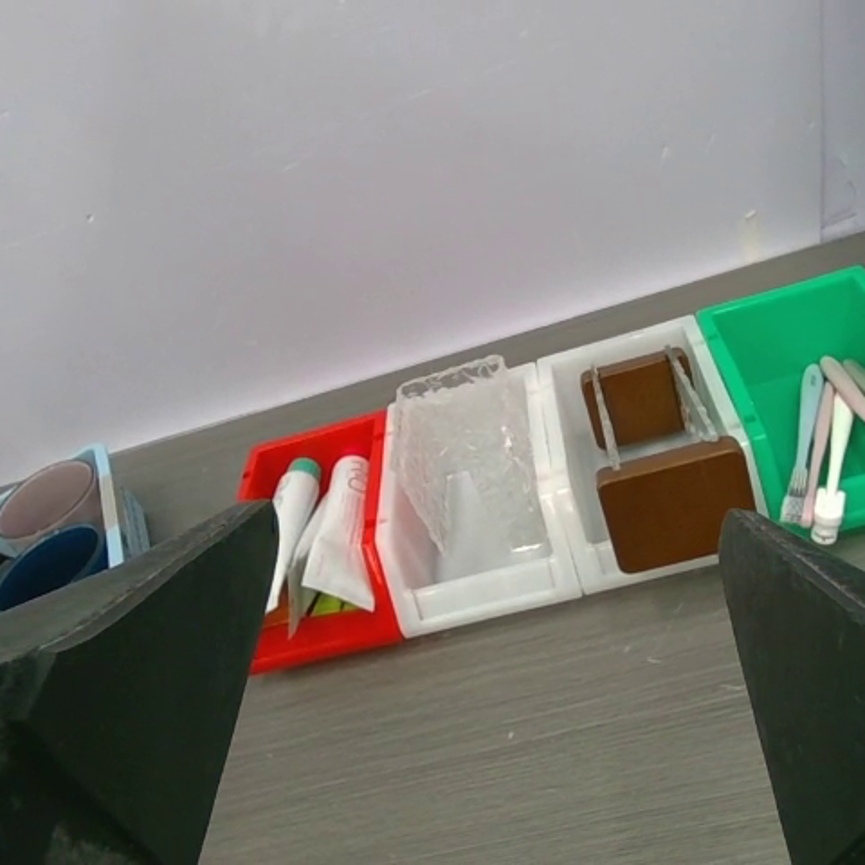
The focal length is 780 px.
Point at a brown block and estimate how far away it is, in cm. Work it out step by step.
Pixel: (669, 494)
Edges: (605, 523), (750, 486)
Span in pixels = √((750 - 605)² + (523 - 486)²) = 150 px
True span ≈ 7.8 cm
Distance from the camera = focal length · true span / span in pixels = 780 · 7.8 / 150 = 40.6 cm
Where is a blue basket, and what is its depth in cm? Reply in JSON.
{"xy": [128, 532], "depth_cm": 63.3}
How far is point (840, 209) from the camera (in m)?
0.719
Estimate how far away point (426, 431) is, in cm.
60.0
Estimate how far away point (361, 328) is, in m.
0.785
